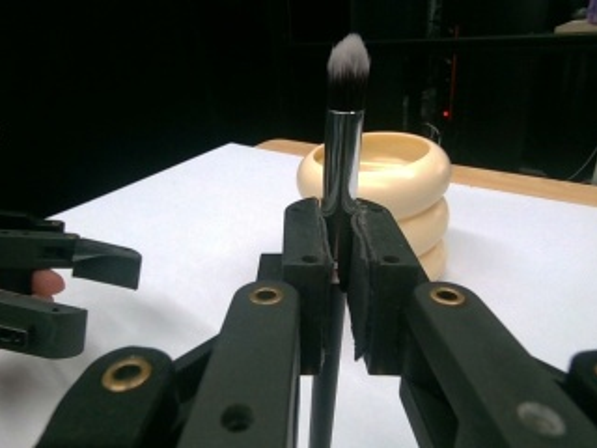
I want to know how far the spot at (543, 251) is from the camera. 0.314 m, roughly.
Depth reading at the brush near (342, 140)? Roughly 0.094 m from the viewpoint.
distance from camera to the spot at (25, 193)? I'd estimate 1.074 m.
please estimate depth for the spot at (303, 333) Looks like 0.081 m.
How far are the spot at (418, 42) and the brush near (342, 140) from each other? Somewhere around 1.163 m.
Tell me if the spot at (435, 215) is farther away than the spot at (144, 182). (yes/no) no
What distance is the spot at (174, 254) from the camera at? Roughly 0.383 m.
